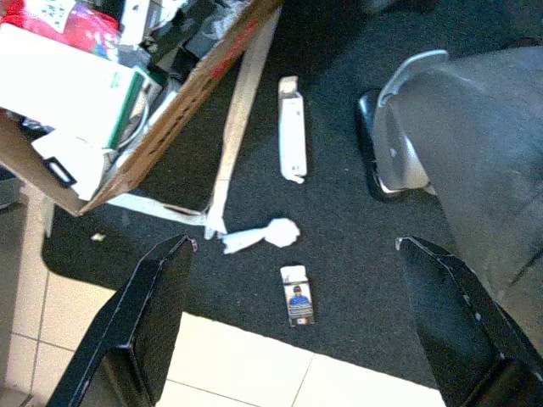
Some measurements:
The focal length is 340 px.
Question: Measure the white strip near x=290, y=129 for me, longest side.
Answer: 6.8in.

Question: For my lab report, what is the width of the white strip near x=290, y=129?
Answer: 1.7in.

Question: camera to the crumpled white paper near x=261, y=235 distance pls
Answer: 24.5in.

